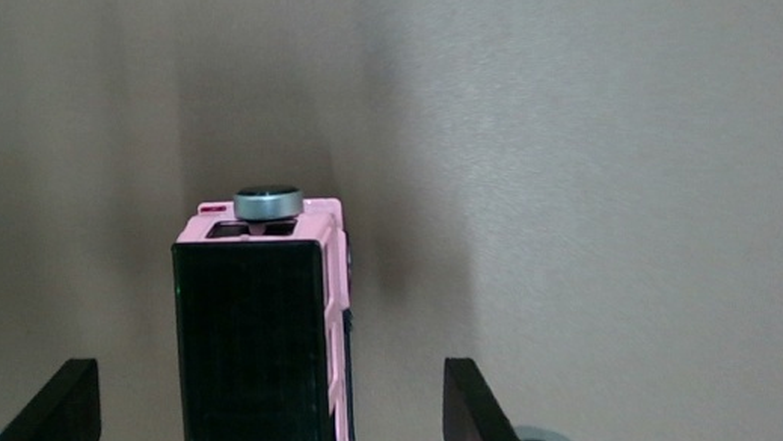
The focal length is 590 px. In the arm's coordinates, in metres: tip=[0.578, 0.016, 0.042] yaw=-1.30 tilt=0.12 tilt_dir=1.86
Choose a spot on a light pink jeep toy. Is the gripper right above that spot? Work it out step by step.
Light pink jeep toy: at (260, 259)
Going straight down, the gripper lands at: (272, 369)
Gap right in the image ≈ -0.001 m
Gap up in the image ≈ 0.034 m
Image right, in the arm's axes = (cos(yaw), sin(yaw)) = (cos(-1.30), sin(-1.30)) = (0.267, -0.964)
Image up, in the arm's axes = (-sin(yaw), cos(yaw)) = (0.964, 0.267)
Move = gap right × image right + gap up × image up = -0.001 × (0.267, -0.964) + 0.034 × (0.964, 0.267) = (0.033, 0.010) m
Target = tip + move = (0.578, 0.016) + (0.033, 0.010) = (0.611, 0.026) m
Distance to move = √(0.033² + 0.010²) = 0.034 m
Lined up (within 0.02 m)? 0.034 ≥ 0.02, so no
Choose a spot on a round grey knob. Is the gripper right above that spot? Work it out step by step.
Round grey knob: at (263, 203)
Going straight down, the gripper lands at: (272, 369)
Gap right in the image ≈ -0.003 m
Gap up in the image ≈ 0.045 m
Image right, in the arm's axes = (cos(yaw), sin(yaw)) = (cos(-1.30), sin(-1.30)) = (0.267, -0.964)
Image up, in the arm's axes = (-sin(yaw), cos(yaw)) = (0.964, 0.267)
Move = gap right × image right + gap up × image up = -0.003 × (0.267, -0.964) + 0.045 × (0.964, 0.267) = (0.043, 0.015) m
Target = tip + move = (0.578, 0.016) + (0.043, 0.015) = (0.621, 0.031) m
Distance to move = √(0.043² + 0.015²) = 0.046 m
Lined up (within 0.02 m)? 0.046 ≥ 0.02, so no
